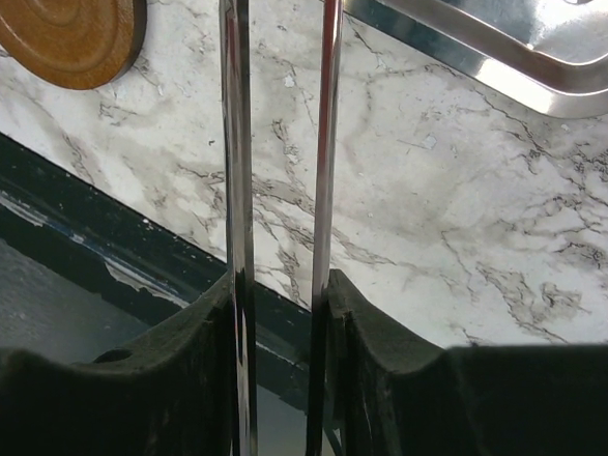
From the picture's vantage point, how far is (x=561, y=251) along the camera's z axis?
23.4 cm

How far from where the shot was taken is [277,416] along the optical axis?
0.420 metres

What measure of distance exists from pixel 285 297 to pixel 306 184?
106mm

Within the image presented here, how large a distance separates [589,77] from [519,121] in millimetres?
33

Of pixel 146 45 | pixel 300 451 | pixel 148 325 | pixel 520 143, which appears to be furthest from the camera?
pixel 300 451

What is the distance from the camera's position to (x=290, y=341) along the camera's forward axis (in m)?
0.347

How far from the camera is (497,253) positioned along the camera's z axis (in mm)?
246

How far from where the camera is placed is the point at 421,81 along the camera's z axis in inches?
7.97

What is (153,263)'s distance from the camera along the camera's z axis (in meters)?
0.340

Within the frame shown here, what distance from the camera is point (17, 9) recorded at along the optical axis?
229 mm

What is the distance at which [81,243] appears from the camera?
34.8 cm

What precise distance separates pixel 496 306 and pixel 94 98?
29.6cm

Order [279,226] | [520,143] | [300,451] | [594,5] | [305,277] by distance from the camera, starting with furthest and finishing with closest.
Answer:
[300,451], [305,277], [279,226], [520,143], [594,5]

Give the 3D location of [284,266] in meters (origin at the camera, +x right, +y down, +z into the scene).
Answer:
(-0.015, 0.028, 0.300)

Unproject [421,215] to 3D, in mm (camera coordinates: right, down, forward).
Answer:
(70, -8, 245)

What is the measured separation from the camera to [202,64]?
22.8 cm

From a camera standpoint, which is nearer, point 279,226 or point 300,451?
point 279,226

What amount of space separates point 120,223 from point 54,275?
12.3 centimetres

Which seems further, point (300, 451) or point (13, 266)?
point (300, 451)

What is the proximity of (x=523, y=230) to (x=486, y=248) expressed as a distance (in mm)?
23

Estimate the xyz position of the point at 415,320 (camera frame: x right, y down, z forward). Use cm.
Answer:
(8.1, 6.7, 29.6)

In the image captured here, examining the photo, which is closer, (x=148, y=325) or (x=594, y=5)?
(x=594, y=5)
